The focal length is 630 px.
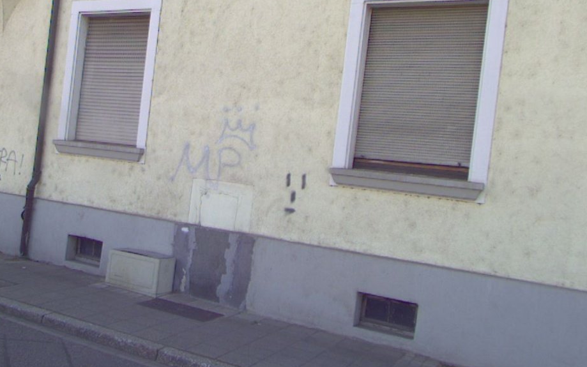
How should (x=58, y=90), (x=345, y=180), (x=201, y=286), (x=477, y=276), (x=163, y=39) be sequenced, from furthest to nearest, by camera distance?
(x=58, y=90) > (x=163, y=39) > (x=201, y=286) > (x=345, y=180) > (x=477, y=276)

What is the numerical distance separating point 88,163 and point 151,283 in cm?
206

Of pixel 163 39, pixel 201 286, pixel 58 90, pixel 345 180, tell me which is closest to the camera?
pixel 345 180

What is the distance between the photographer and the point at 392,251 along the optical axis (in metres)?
6.78

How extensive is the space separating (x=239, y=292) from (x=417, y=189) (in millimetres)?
2259

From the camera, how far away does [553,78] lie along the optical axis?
6.34m

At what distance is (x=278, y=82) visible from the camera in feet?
23.9

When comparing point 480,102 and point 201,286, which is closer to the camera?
point 480,102

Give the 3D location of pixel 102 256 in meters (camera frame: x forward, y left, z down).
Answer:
(7.98, 2.49, 0.93)

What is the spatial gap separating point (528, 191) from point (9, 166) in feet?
22.3

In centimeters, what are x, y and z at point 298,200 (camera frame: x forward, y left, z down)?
(717, -4, 18)

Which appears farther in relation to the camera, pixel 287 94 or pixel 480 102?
pixel 287 94

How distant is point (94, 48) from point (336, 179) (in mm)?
4022

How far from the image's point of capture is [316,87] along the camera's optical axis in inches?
282

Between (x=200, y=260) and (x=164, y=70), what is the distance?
237 centimetres

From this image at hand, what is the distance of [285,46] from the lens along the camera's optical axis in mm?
7294

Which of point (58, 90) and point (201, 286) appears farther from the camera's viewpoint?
point (58, 90)

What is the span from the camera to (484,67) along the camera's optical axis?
656cm

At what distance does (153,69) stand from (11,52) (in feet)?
8.72

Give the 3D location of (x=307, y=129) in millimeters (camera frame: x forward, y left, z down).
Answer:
(7178, -134, -580)

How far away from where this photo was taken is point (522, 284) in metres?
6.27

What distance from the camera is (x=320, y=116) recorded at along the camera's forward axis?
7112 mm

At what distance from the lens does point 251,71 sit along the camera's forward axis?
742 centimetres
